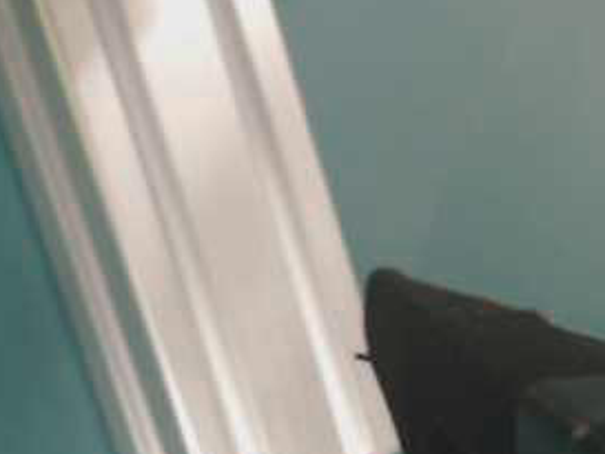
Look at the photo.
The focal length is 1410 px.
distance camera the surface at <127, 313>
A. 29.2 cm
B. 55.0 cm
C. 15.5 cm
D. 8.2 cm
A
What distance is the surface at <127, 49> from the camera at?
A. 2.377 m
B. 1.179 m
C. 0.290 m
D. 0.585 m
C
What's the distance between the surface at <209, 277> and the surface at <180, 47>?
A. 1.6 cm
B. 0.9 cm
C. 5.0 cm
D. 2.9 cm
C
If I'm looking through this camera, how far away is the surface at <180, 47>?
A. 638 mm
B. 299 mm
B
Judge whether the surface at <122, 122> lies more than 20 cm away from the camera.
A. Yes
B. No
A
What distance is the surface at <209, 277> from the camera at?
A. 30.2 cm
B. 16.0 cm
A
